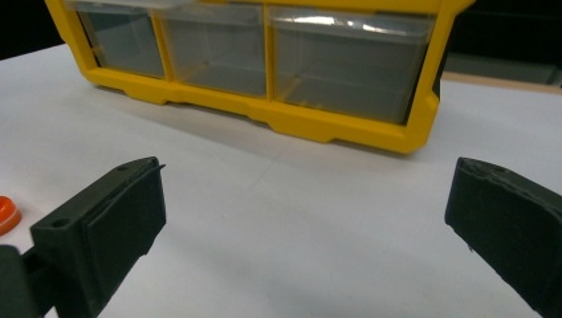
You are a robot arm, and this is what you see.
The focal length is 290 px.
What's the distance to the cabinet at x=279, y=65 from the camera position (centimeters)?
Close to 24.2 cm.
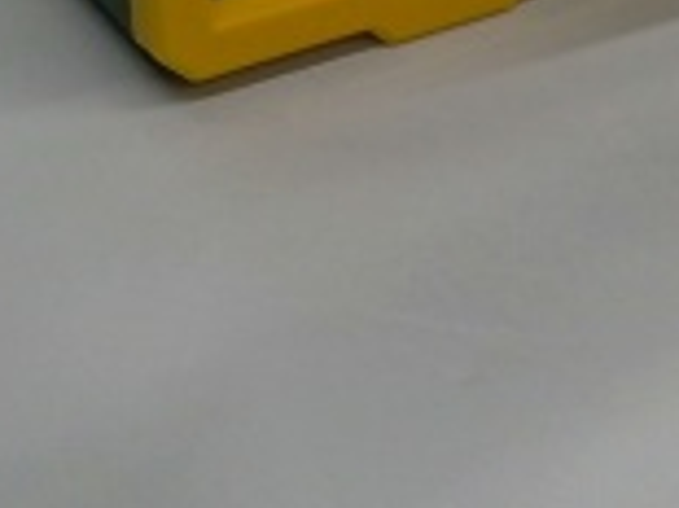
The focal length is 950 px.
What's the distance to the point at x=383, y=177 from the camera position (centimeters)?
Close to 24.8 cm.
